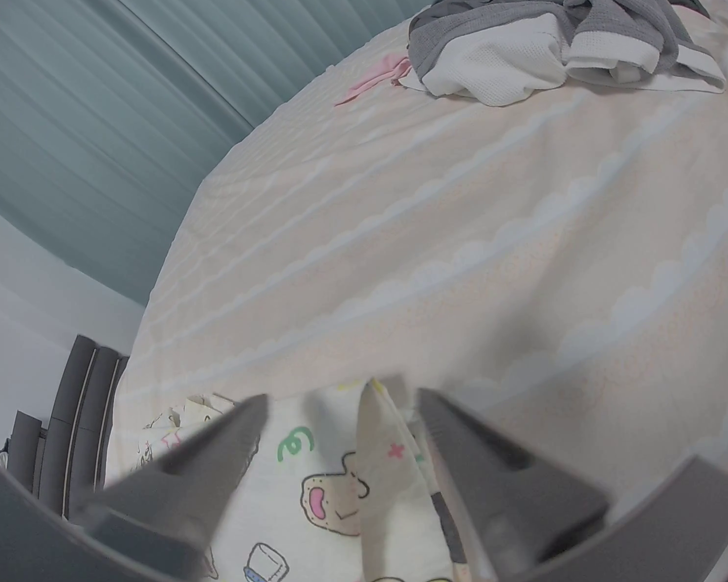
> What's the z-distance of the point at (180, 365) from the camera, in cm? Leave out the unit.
27.7
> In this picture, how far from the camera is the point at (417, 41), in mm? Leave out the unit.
231
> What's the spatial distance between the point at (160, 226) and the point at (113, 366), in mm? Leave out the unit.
1038
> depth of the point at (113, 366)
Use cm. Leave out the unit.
121.4
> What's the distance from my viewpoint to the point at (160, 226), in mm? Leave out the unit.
1277
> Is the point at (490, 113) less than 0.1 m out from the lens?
no
